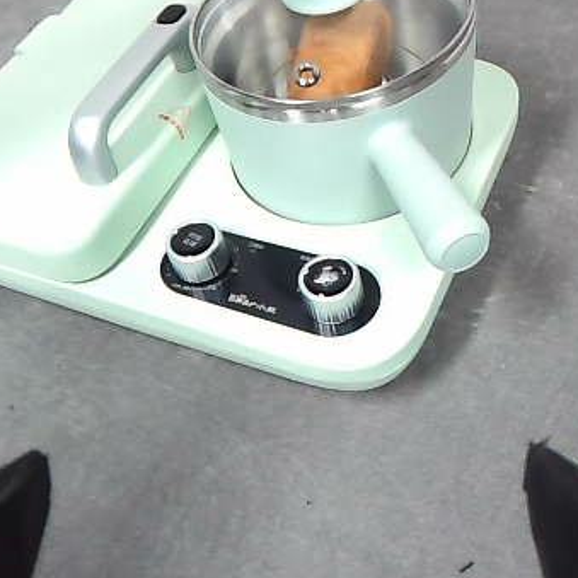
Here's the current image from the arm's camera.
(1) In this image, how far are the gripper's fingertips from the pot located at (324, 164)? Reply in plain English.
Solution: Right now, the pot located at (324, 164) is 0.302 m from the gripper tips.
